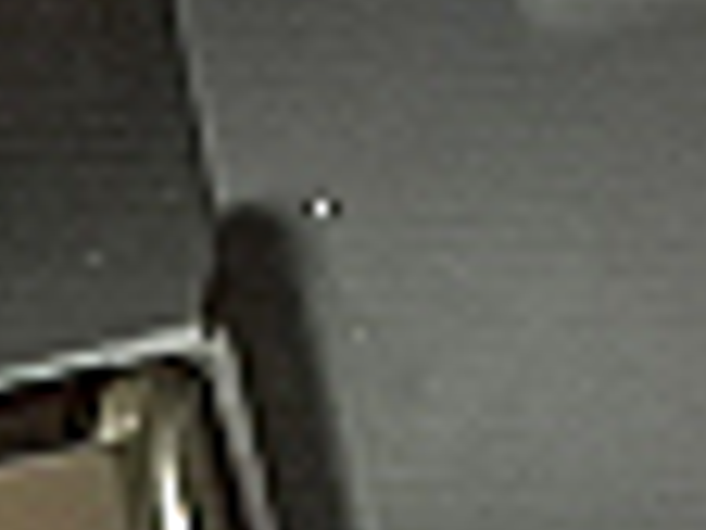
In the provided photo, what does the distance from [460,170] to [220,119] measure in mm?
93

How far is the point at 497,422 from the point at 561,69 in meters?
0.127

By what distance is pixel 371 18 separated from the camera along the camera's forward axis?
1.482 feet

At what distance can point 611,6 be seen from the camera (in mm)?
437

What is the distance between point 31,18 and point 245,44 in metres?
0.129

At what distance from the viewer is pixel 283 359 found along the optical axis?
0.428m

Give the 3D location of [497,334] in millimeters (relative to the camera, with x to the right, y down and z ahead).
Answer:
(48, 25, 419)

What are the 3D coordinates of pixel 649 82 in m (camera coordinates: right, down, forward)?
(0.096, -0.061, 0.428)

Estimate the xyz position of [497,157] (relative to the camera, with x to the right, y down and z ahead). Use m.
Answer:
(0.049, -0.037, 0.434)

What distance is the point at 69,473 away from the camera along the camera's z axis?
34.2 centimetres

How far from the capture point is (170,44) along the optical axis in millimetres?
486

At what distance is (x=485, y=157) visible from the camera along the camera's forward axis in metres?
0.435

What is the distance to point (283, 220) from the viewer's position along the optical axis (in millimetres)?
441

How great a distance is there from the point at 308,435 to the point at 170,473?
59 millimetres

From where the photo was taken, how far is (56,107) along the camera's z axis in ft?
1.677

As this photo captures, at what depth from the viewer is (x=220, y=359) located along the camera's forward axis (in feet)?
1.409
